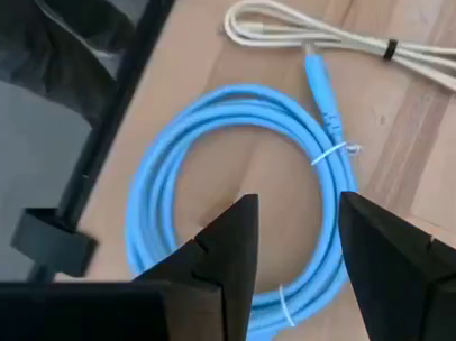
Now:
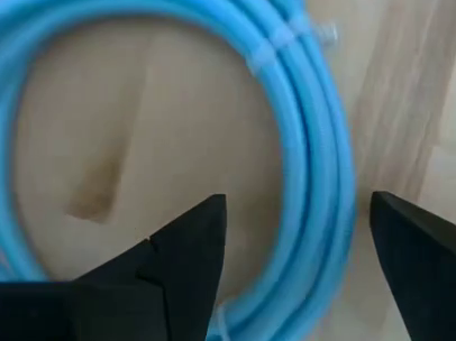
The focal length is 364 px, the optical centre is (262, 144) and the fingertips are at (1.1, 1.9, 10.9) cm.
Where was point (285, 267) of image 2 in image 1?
[314, 271]
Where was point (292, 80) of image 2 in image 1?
[331, 170]
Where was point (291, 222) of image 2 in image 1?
[322, 244]
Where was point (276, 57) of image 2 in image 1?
[324, 158]
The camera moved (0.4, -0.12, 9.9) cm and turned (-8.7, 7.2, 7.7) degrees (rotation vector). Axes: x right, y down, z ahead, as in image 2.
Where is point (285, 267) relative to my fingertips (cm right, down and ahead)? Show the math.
Same point in image 1: (314, 271)
Lens distortion: small
Without the rotation = (314, 271) rotated by (8.7, -7.2, -7.7) degrees = (279, 206)
Shift in y = 206 - 267 = -61 px
Pixels from centre = 206 - 144 = 62 px
Depth = (focal length * move down - pixels from centre * move ahead) / shift = (364 * (-0.12) - 62 * 9.9) / (-61) = (-43.68 - 613.8) / (-61) = -657.48 / (-61) = 10.8 cm
Right of the camera = (x - centre x) * depth / focal length = (285 - 262) * 10.8 / 364 = 0.7 cm
Down from the camera = (y - centre y) * depth / focal length = (267 - 144) * 10.8 / 364 = 3.6 cm
Offset = (right, down, depth) - fingertips = (0.7, 3.6, 10.8) - (1.1, 1.9, 10.9) = (-0.4, 1.7, -0.1) cm
Would the fingertips close on that exact spot? maybe
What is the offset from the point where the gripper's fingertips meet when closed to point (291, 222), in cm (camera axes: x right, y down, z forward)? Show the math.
Same point in image 1: (322, 244)
Lens distortion: small
Without the rotation = (322, 244) rotated by (8.7, -7.2, -7.7) degrees = (283, 180)
Shift in y = 180 - 222 = -42 px
Pixels from centre = 180 - 144 = 36 px
Depth = (focal length * move down - pixels from centre * move ahead) / shift = (364 * (-0.12) - 36 * 9.9) / (-42) = (-43.68 - 356.4) / (-42) = -400.08 / (-42) = 9.5 cm
Right of the camera = (x - centre x) * depth / focal length = (291 - 262) * 9.5 / 364 = 0.8 cm
Down from the camera = (y - centre y) * depth / focal length = (222 - 144) * 9.5 / 364 = 2.0 cm
Offset = (right, down, depth) - fingertips = (0.8, 2.0, 9.5) - (1.1, 1.9, 10.9) = (-0.3, 0.1, -1.4) cm
Would the fingertips close on that exact spot? yes
